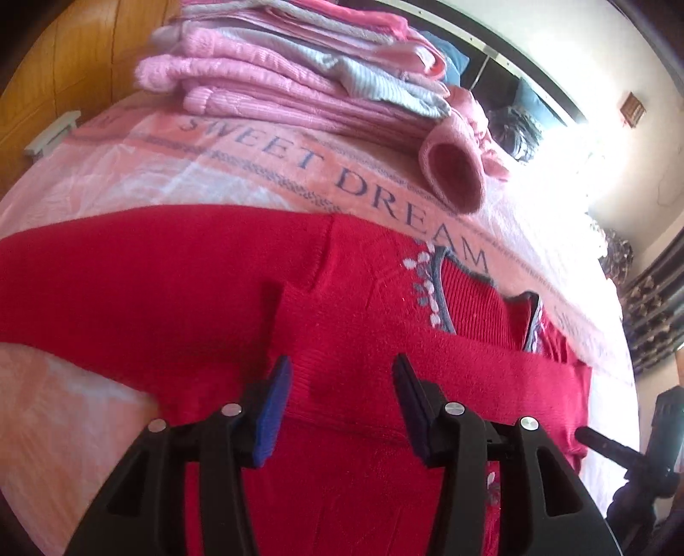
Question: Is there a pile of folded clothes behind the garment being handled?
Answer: Yes, a pile of folded clothes sits behind it.

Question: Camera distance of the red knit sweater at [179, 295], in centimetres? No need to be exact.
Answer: Roughly 14 centimetres.

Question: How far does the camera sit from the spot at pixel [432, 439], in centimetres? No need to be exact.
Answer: The camera is 7 centimetres from the spot at pixel [432, 439].

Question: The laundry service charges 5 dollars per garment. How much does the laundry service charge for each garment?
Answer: 5 dollars

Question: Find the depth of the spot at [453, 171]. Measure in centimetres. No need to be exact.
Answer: The camera is 29 centimetres from the spot at [453, 171].

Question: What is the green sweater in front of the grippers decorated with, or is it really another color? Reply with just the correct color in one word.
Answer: Red

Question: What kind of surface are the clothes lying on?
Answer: A bed with a printed sheet

